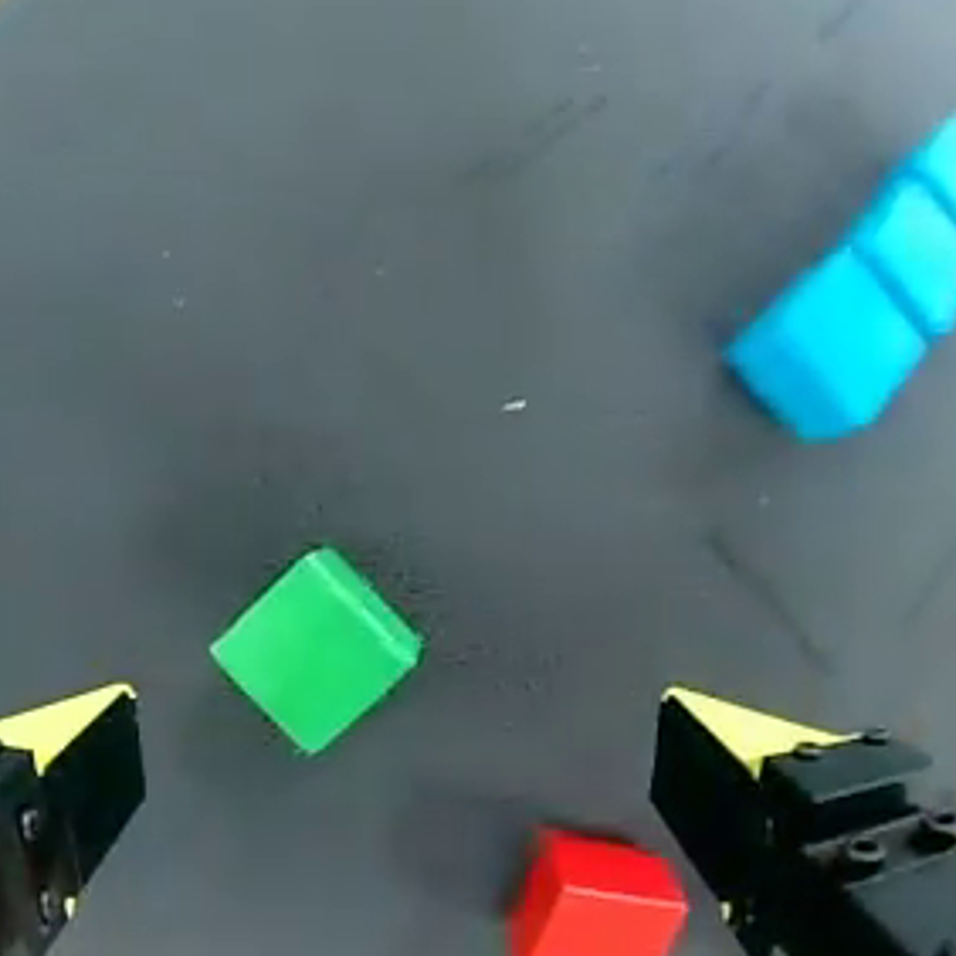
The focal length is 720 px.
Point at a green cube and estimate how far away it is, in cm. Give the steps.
Location: (320, 652)
Endpoints: (265, 594), (372, 708)
Size in the image = √((372 - 265)² + (708 - 594)²) = 156 px
Actual size ≈ 3.1 cm
Distance from the camera = focal length · actual size / size in the image = 720 · 3.1 / 156 = 14.3 cm
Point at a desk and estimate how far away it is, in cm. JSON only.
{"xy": [300, 222], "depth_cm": 17.6}
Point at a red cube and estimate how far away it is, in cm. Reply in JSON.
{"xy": [598, 913], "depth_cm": 12.5}
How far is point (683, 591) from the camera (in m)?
0.160
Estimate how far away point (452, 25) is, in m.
0.180
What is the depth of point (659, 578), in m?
0.161
